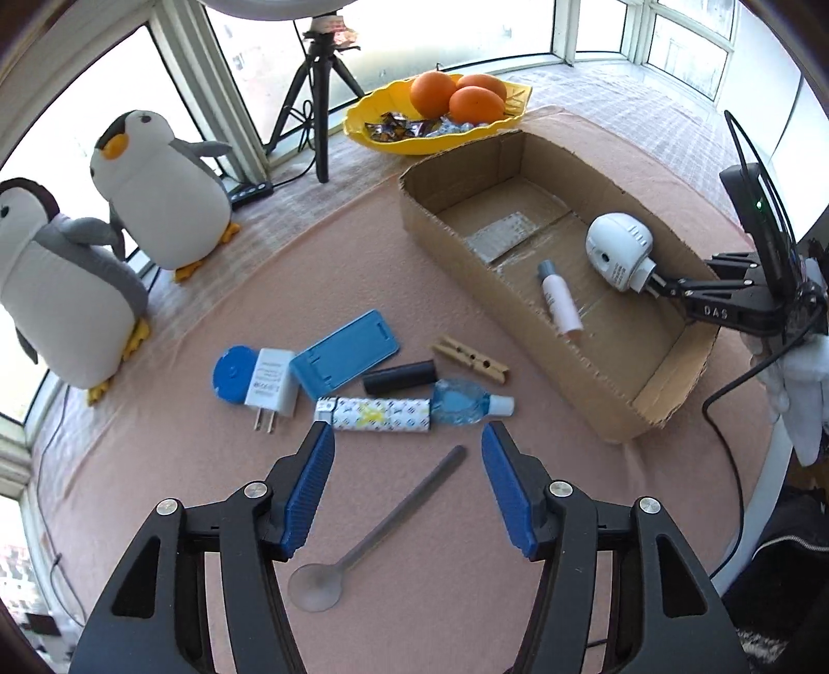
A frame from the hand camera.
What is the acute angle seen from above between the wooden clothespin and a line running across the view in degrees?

32

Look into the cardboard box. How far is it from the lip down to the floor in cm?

6.1

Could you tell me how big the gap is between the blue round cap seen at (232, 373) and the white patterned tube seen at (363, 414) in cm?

6.4

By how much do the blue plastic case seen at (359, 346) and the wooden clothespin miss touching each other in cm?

2.6

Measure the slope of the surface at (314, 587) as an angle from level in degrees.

1

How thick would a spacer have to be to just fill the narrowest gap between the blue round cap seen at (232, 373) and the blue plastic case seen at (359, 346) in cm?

4.1

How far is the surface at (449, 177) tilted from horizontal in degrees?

86

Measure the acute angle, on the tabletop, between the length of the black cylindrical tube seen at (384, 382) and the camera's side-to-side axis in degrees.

12

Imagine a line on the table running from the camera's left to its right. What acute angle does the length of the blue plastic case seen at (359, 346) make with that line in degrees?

34

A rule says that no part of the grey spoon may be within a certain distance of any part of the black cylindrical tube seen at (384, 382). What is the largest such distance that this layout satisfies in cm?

4.6

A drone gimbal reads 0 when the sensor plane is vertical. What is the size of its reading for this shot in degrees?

63

